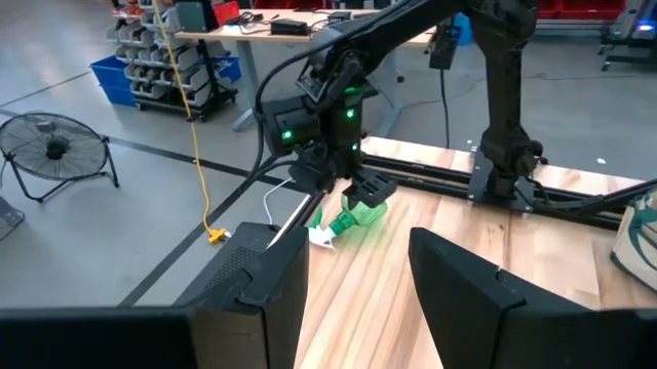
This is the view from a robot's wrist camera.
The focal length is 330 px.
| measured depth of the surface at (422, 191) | 0.76 metres. |
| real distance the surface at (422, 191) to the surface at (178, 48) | 2.59 metres. |
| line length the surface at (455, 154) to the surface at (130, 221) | 1.99 metres. |
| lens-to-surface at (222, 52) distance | 3.32 metres. |
